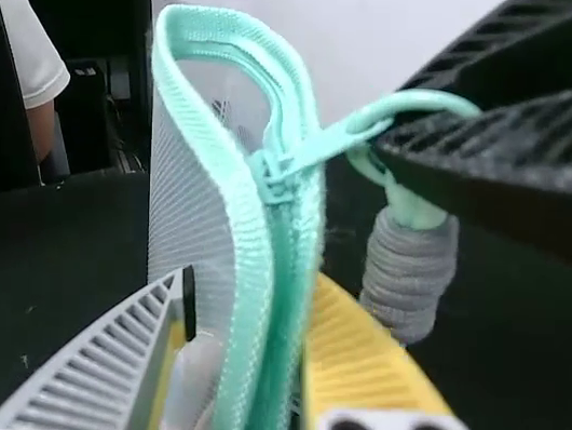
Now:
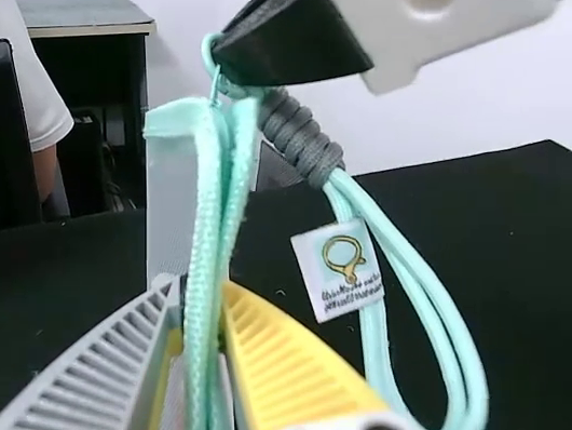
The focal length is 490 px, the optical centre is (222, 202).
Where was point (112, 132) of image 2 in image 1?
[117, 85]
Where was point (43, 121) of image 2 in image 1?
[37, 75]
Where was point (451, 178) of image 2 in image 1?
hidden
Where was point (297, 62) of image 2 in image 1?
moved
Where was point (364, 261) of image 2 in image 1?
moved
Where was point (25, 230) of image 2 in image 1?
[17, 195]
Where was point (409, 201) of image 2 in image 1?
hidden
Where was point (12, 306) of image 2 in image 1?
[2, 281]
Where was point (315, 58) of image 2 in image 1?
moved
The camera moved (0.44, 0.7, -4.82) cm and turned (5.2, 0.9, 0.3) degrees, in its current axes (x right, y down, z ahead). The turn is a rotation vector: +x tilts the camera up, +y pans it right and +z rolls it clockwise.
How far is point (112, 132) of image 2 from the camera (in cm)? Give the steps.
Same point in image 1: (117, 85)
Lens distortion: small
With the camera's turn undone = (117, 85) rotated by (-5.2, -0.9, -0.3) degrees = (110, 131)
Shift in x = 110 - 112 = -2 px, too small to triangulate
Depth by eye ≈ 201.8 cm
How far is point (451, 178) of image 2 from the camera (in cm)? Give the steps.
Same point in image 1: hidden, so can't triangulate
Depth by eye ≈ 60.6 cm
